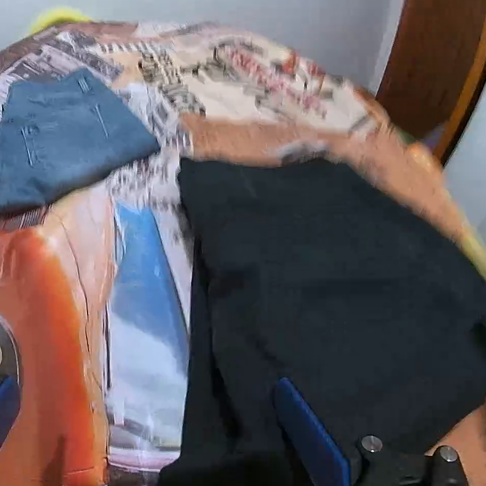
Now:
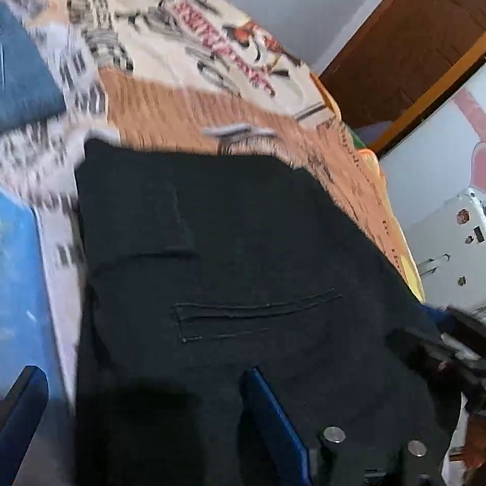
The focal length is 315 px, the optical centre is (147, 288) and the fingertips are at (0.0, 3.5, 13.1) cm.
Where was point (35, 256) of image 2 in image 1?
[155, 239]
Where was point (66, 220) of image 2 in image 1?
[175, 214]
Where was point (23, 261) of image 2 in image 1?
[147, 241]
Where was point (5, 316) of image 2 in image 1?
[137, 273]
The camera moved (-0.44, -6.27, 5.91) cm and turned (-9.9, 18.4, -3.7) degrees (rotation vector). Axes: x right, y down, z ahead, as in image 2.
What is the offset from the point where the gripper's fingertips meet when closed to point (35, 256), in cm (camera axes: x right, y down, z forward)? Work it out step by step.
In image 1: (155, 239)
Lens distortion: small
Corrected for the turn = (155, 239) rotated by (9.9, -18.4, 3.7) degrees = (54, 174)
Disparity in y = 174 - 256 = -82 px
Pixels from centre = 174 - 288 = -114 px
Depth = (focal length * move down - pixels from centre * move ahead) / disparity = (315 * (-6.27) - (-114) * 5.91) / (-82) = (-1975.05 - (-673.74)) / (-82) = -1301.31 / (-82) = 15.9 cm
Right of the camera ~ -6.0 cm
Down from the camera ~ -1.7 cm
From the fingertips = (right, down, depth) - fingertips = (-6.0, -1.7, 15.9) - (0.0, 3.5, 13.1) = (-6.0, -5.2, 2.8) cm
Would the fingertips close on that exact spot? no
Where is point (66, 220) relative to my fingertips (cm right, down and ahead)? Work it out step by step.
In image 1: (175, 214)
Lens distortion: small
Corrected for the turn = (175, 214) rotated by (9.9, -18.4, 3.7) degrees = (78, 149)
Disparity in y = 149 - 220 = -71 px
Pixels from centre = 149 - 288 = -139 px
Depth = (focal length * move down - pixels from centre * move ahead) / disparity = (315 * (-6.27) - (-139) * 5.91) / (-71) = (-1975.05 - (-821.49)) / (-71) = -1153.56 / (-71) = 16.2 cm
Right of the camera ~ -4.3 cm
Down from the camera ~ -3.7 cm
From the fingertips = (right, down, depth) - fingertips = (-4.3, -3.7, 16.2) - (0.0, 3.5, 13.1) = (-4.3, -7.2, 3.1) cm
Would the fingertips close on that exact spot? no
